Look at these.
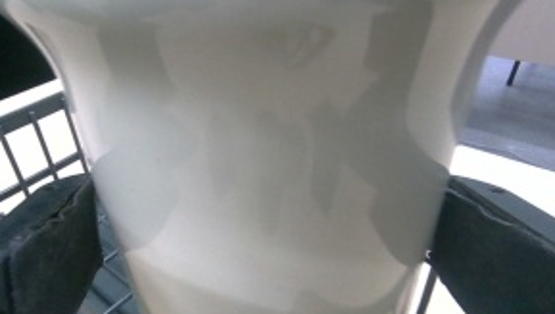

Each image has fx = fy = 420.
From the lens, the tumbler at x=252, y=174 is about 2.1 inches away.
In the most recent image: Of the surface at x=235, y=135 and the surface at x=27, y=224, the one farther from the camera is the surface at x=27, y=224.
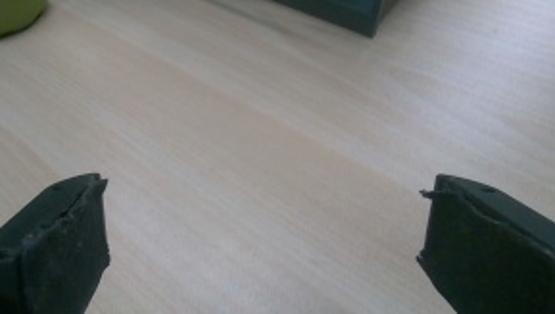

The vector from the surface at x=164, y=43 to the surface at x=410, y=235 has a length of 6.3 inches.
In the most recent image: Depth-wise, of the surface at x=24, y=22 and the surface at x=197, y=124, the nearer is the surface at x=197, y=124.
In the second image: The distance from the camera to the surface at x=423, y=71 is 8.5 inches.
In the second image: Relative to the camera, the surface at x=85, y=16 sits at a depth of 9.6 inches.
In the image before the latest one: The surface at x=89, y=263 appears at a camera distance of 4.0 inches.
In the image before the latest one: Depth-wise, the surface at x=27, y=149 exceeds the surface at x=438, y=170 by 11.8 inches.
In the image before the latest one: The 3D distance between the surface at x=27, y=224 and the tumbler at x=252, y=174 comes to 2.3 inches.
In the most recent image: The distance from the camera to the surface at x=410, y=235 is 6.0 inches.
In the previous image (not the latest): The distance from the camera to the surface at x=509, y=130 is 68.3 inches.
